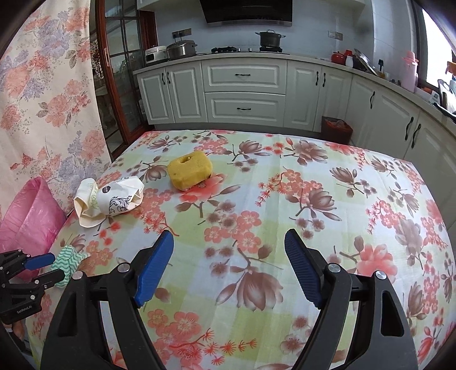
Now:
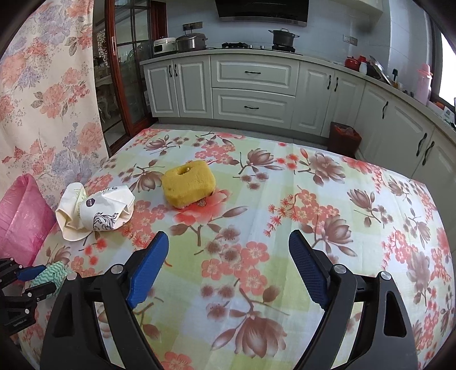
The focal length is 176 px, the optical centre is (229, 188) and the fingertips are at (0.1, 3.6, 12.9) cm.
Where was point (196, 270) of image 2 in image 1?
[199, 237]
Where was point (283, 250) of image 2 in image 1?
[272, 216]
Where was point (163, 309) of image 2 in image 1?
[172, 272]
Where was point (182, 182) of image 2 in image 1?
[185, 168]
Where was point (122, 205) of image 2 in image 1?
[135, 190]
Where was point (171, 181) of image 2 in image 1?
[175, 167]
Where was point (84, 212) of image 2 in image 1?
[101, 198]
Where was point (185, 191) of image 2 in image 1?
[188, 174]
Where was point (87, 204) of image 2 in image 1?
[103, 191]
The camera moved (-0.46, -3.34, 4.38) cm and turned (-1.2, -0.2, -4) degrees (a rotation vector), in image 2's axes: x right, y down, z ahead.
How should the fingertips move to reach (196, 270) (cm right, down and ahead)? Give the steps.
Match in image 1: (199, 237)
Lens distortion: too large to triangulate
Depth ~ 16.9 cm
Right of the camera ~ -3.5 cm
Down from the camera ~ 8.7 cm
Offset = (right, down, depth) - fingertips = (-3.5, 8.7, 16.9) - (0.1, 3.6, 12.9) = (-3.6, 5.1, 4.0) cm
Between the fingers? no
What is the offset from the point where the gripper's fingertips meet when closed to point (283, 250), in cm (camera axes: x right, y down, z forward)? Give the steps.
Match in image 1: (272, 216)
Lens distortion: too large to triangulate
Depth ~ 18.3 cm
Right of the camera ~ 6.1 cm
Down from the camera ~ 7.0 cm
Offset = (right, down, depth) - fingertips = (6.1, 7.0, 18.3) - (0.1, 3.6, 12.9) = (6.0, 3.4, 5.4) cm
Between the fingers? no
